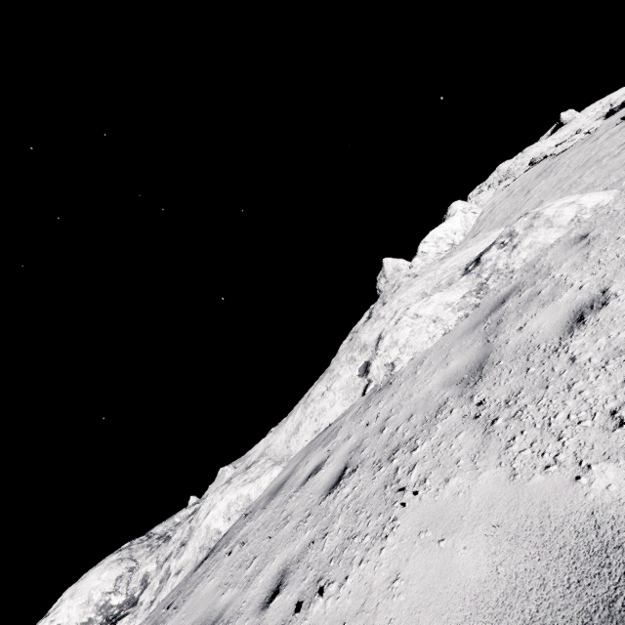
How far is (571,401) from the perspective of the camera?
2.15 metres

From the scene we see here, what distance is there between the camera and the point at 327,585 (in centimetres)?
247

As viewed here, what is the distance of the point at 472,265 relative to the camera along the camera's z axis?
6965mm

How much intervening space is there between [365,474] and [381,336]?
13.6 ft

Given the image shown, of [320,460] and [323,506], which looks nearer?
[323,506]

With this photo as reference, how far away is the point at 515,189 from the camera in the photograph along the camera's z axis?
692 inches

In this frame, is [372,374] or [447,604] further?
[372,374]

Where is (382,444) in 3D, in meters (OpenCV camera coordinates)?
(0.86, 1.64, 3.87)

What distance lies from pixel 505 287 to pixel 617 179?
3.28 metres

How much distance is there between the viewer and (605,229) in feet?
13.5

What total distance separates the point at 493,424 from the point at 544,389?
1.55 feet

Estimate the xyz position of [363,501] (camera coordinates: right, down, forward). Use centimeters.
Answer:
(51, 187, 310)

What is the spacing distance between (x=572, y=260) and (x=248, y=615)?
5.47 m

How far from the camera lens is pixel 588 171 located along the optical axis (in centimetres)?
841

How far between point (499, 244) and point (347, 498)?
5.73 metres

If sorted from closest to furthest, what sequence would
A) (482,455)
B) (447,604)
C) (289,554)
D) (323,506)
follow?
(447,604), (482,455), (289,554), (323,506)

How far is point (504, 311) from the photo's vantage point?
174 inches

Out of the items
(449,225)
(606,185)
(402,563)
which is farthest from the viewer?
(449,225)

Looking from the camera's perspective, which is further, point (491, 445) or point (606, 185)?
point (606, 185)

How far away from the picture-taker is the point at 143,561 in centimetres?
824

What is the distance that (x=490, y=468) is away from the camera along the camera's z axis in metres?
2.18

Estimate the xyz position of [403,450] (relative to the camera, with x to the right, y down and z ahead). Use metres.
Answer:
(0.97, 1.47, 3.33)

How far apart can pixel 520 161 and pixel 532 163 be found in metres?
45.1
